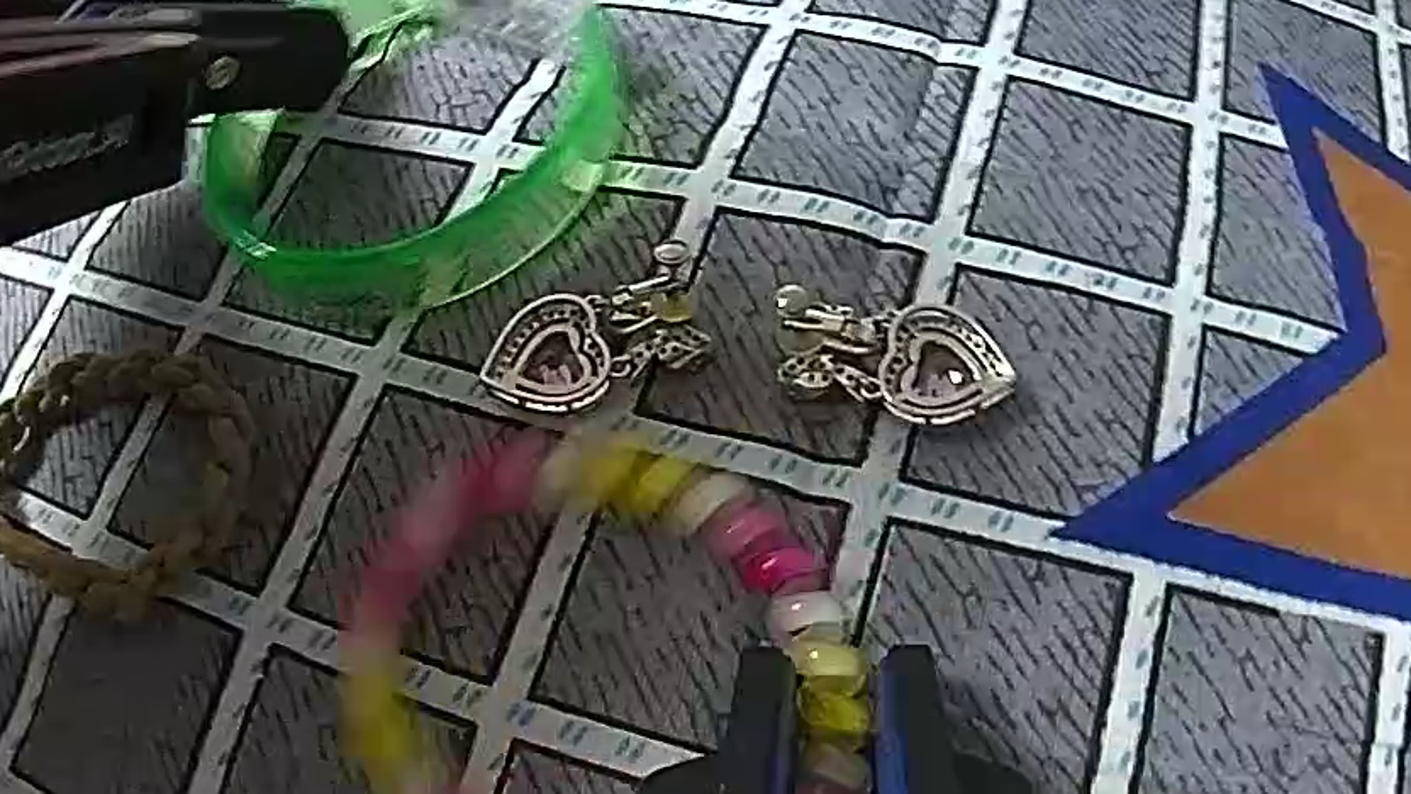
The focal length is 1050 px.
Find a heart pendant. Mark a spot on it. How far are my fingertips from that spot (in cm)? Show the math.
Where the fingertips would meet: at (833, 713), depth ≈ 12.9 cm
Heart pendant: at (942, 370), depth ≈ 14.7 cm
Ahead = object depth − fingertip depth = 14.7 − 12.9 = 1.8 cm
Right of the fingertips ≈ 1.6 cm
Down from the fingertips ≈ -4.4 cm
Distance = √(ahead² + right² + down²) = √(1.8² + 1.6² + (-4.4)²) = 5.0 cm
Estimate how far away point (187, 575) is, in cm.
13.6
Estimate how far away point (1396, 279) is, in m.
0.159
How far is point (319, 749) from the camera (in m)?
0.125
